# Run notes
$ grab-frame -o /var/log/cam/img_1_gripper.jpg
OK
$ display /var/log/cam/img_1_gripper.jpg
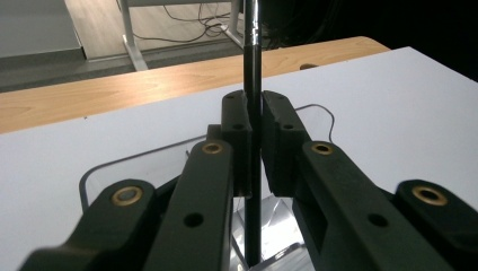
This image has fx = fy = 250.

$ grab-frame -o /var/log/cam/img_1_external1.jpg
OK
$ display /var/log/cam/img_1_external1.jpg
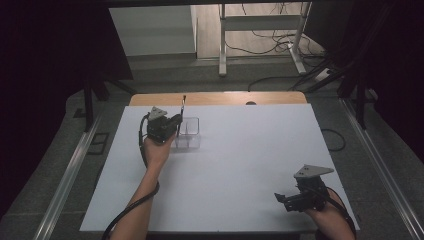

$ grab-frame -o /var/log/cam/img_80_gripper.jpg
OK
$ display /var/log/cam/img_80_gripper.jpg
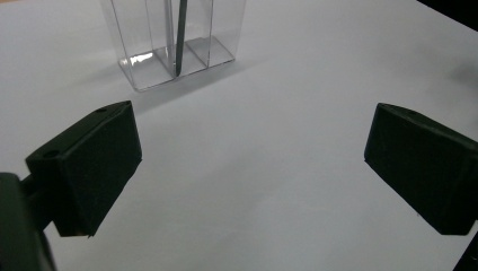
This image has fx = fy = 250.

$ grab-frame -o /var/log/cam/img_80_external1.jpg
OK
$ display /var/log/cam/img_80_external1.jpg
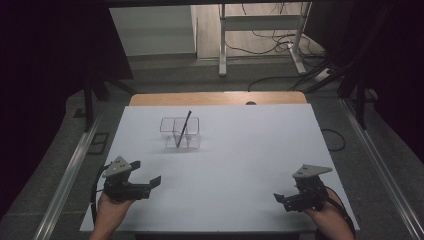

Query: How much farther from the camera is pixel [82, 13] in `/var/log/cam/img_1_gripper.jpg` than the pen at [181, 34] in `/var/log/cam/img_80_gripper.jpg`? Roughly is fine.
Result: 156 centimeters
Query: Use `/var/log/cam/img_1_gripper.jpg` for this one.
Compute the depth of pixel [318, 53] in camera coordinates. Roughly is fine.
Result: 47 centimeters
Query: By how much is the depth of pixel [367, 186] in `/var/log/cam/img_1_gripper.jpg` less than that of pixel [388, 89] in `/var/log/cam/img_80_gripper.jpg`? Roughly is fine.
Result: 25 centimeters
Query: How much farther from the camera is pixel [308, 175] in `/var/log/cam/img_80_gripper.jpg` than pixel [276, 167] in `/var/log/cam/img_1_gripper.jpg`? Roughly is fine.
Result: 13 centimeters
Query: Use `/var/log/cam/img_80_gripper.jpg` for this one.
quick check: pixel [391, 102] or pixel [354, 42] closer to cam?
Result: pixel [391, 102]
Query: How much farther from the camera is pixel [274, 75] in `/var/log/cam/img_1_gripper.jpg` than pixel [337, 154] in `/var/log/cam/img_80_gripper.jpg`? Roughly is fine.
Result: 16 centimeters
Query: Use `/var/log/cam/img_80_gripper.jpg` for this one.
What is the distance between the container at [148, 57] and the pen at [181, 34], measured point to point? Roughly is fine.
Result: 4 centimeters
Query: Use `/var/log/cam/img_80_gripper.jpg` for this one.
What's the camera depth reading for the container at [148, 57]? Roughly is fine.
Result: 23 centimeters
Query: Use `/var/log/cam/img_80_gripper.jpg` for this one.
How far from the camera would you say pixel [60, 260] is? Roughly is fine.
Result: 16 centimeters
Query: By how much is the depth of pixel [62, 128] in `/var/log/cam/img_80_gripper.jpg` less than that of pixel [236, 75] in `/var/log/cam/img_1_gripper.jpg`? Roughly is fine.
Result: 17 centimeters
